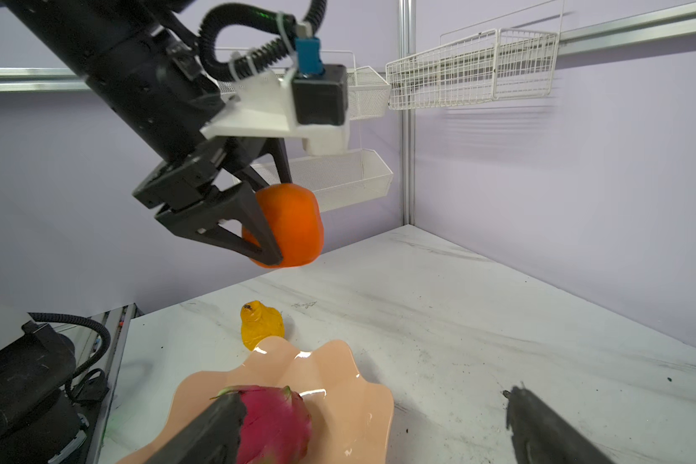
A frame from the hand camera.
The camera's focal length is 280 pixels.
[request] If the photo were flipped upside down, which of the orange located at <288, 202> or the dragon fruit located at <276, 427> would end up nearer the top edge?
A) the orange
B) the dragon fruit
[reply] B)
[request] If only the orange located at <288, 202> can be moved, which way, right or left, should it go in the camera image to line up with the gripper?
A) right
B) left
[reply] A)
